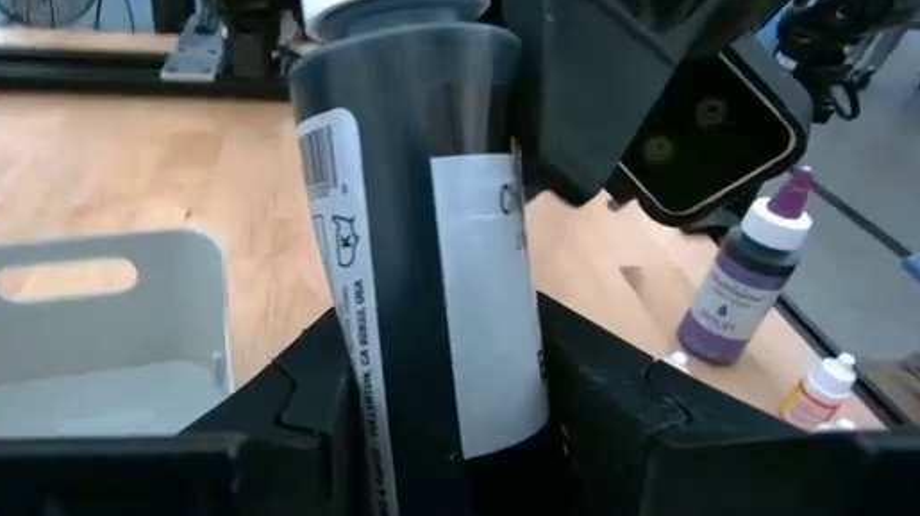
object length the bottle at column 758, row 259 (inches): 5
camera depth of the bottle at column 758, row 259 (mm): 289
